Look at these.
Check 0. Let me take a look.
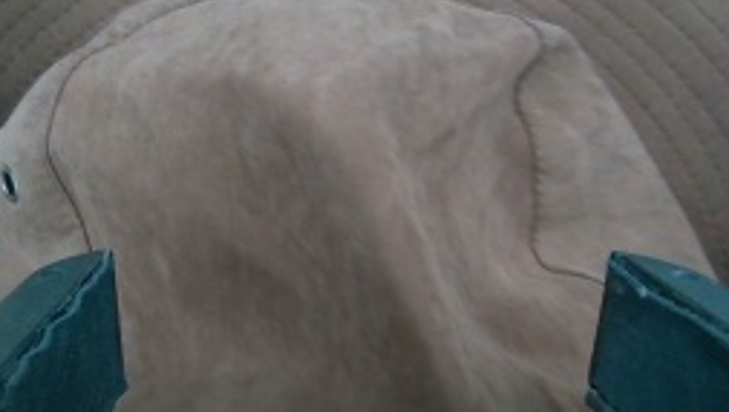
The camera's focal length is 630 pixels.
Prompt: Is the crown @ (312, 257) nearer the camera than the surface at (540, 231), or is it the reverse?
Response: the crown @ (312, 257)

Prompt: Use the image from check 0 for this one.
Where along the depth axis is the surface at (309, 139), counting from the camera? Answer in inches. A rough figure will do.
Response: 4 in

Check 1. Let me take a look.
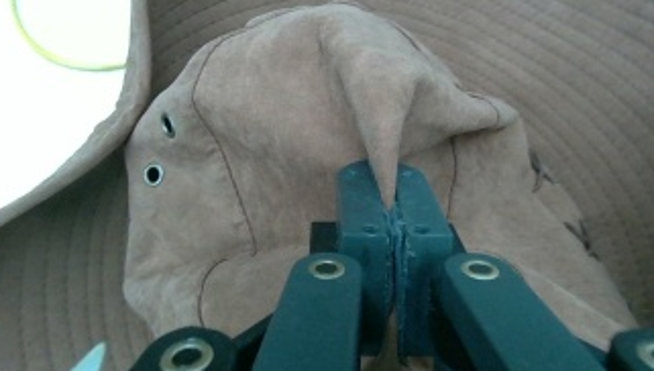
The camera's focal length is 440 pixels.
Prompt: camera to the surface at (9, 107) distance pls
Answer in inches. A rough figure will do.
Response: 12 in

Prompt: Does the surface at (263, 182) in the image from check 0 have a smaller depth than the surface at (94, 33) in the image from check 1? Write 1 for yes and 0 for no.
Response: 1

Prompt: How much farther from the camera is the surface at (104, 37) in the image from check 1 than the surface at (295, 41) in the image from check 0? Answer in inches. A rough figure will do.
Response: 8 in

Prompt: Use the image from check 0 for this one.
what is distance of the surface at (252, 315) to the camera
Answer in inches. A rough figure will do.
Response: 5 in

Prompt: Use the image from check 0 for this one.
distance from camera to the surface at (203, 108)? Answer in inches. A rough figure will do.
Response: 4 in

